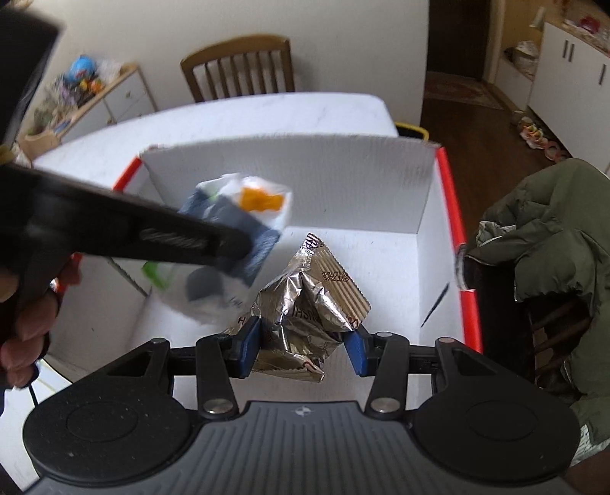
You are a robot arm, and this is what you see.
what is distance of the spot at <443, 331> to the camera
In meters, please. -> Looks like 0.151 m.
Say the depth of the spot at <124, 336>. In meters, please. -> That's 0.233 m.
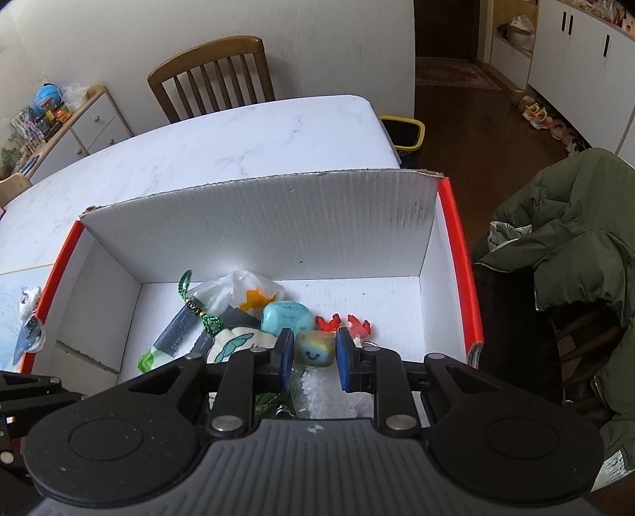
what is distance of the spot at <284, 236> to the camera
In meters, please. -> Looks like 0.203 m.
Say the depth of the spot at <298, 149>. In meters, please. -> That's 0.350 m.
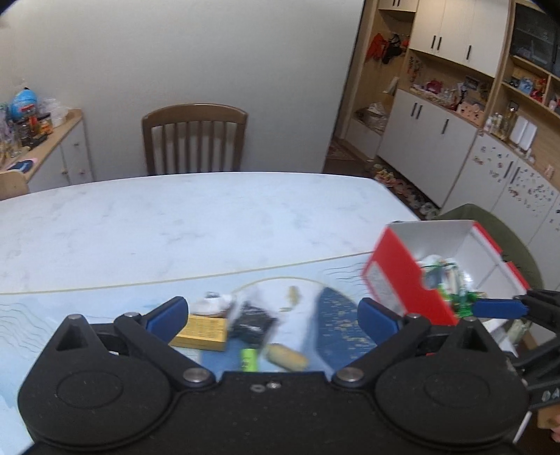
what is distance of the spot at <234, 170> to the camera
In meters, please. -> Looks like 1.174 m.
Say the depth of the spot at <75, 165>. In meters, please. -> That's 0.794 m.
